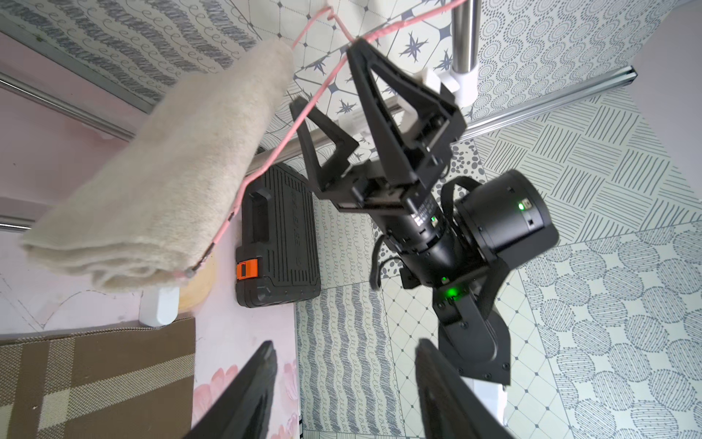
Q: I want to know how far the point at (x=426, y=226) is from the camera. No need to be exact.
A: ~210 millimeters
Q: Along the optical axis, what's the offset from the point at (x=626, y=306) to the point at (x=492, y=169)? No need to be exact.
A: ~179 millimeters
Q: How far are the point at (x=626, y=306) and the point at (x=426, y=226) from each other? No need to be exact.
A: ~579 millimeters
